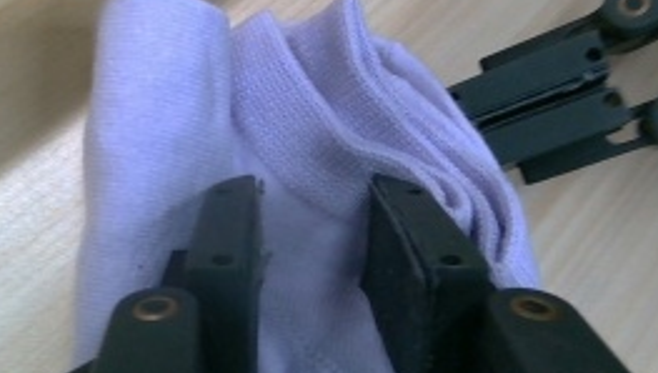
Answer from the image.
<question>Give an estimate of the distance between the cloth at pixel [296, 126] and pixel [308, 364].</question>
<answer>Approx. 41 mm</answer>
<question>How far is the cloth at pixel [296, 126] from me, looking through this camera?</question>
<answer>Approx. 93 mm</answer>
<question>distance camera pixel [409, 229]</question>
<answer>Approx. 78 mm</answer>
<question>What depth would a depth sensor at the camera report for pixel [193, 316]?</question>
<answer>Approx. 63 mm</answer>
